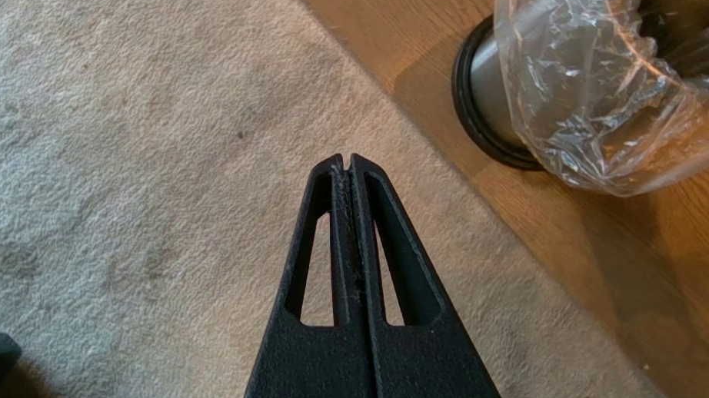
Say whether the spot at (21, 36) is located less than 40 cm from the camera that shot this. no
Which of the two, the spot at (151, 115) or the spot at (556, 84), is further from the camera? the spot at (151, 115)
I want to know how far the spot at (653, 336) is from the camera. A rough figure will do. 72 cm
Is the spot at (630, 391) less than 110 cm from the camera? yes
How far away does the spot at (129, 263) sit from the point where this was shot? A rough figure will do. 63 cm
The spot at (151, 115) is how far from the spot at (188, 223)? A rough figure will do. 15 cm
